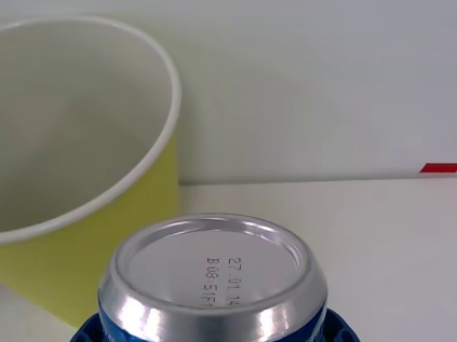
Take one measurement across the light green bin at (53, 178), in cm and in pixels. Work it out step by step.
Actual size: about 26.1 cm
Edge pixels: (68, 18), (68, 323)
Size in pixels = 323 - 18 = 305 px
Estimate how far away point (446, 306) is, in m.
0.407
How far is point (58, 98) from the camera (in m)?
0.391
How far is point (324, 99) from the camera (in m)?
0.414
